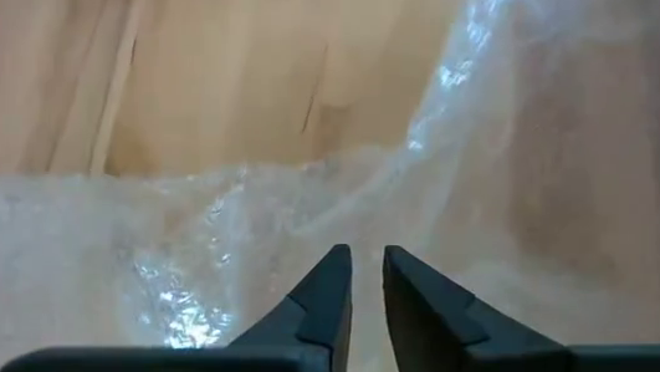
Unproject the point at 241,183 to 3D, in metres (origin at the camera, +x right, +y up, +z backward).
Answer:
(-0.038, 0.001, -0.173)

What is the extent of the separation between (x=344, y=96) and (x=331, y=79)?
0.034 ft

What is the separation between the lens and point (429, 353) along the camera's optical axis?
0.226 feet

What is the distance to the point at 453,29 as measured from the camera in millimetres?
194

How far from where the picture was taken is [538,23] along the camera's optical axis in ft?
0.644

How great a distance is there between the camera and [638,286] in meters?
0.166

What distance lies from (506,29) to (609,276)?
0.404ft

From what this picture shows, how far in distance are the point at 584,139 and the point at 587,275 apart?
0.202ft

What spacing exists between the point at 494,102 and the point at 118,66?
17.2 centimetres

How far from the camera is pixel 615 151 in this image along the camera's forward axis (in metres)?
0.180

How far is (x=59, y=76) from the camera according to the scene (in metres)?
0.183

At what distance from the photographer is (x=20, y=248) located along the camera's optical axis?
164mm

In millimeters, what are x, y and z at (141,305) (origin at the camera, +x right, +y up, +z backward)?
(-75, -48, -160)

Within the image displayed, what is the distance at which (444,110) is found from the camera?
18.4cm

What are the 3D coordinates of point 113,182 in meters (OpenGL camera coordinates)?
(-0.091, 0.001, -0.172)

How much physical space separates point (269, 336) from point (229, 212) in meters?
0.116

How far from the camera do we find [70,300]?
0.524ft

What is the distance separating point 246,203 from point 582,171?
0.491 feet
